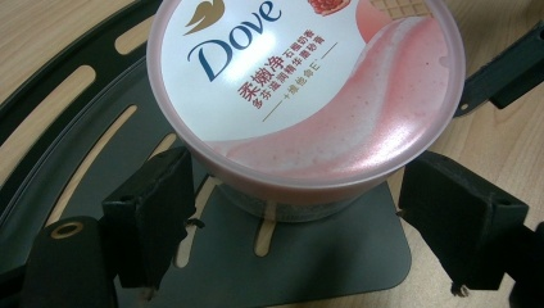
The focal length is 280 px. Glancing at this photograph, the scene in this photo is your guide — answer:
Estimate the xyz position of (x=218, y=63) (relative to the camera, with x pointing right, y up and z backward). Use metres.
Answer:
(-0.015, 0.025, -0.076)

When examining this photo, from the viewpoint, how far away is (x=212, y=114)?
7.1cm

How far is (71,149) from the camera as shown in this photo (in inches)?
7.02

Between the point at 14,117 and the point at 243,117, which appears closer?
the point at 243,117

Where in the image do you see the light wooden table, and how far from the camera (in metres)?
(45, 26), 0.244 metres

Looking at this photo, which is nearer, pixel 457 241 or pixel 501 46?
pixel 457 241

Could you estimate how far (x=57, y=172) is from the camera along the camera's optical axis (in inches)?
6.76

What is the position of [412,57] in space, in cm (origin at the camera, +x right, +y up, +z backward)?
(3.9, 2.7, -7.6)

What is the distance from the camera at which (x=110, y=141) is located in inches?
6.99

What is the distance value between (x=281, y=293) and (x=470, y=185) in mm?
98

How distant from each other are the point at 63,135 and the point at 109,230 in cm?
15.5

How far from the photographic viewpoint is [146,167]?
3.27 inches

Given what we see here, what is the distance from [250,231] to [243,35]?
0.100 meters

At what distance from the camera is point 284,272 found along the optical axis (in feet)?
0.443

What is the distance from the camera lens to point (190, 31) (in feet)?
0.259

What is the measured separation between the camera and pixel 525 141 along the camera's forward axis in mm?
155

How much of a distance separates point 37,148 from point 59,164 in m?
0.016

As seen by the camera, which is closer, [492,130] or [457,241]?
[457,241]
